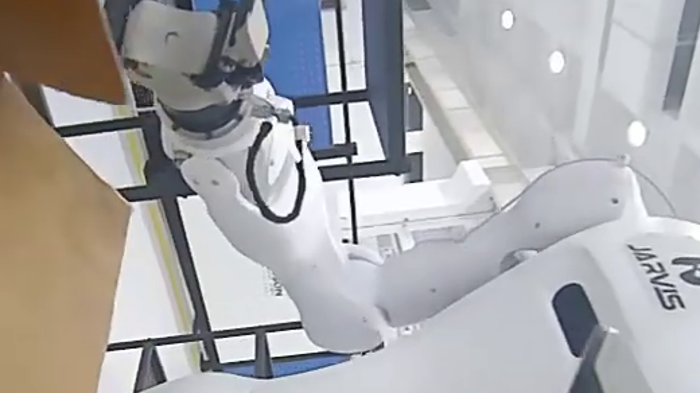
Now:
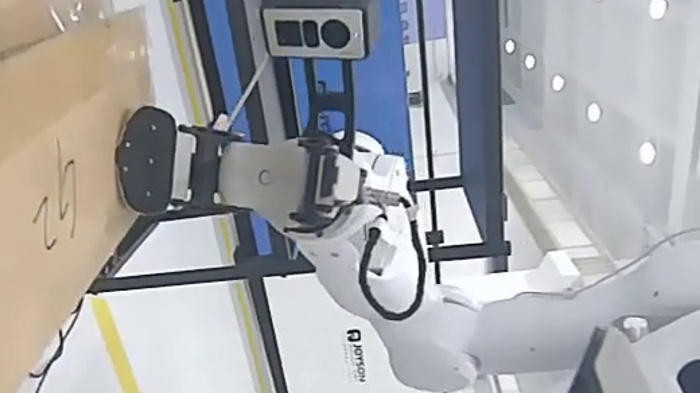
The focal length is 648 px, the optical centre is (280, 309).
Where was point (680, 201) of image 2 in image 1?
[586, 110]
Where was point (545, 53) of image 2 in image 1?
out of view
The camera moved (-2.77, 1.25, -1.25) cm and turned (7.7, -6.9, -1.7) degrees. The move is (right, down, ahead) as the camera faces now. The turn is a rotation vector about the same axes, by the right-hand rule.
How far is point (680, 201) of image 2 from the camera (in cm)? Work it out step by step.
In image 1: (586, 110)
Lens distortion: too large to triangulate
Estimated depth ≈ 492.4 cm
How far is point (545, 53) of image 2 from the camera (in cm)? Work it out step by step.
In image 1: out of view, so can't triangulate
Estimated depth ≈ 583.6 cm
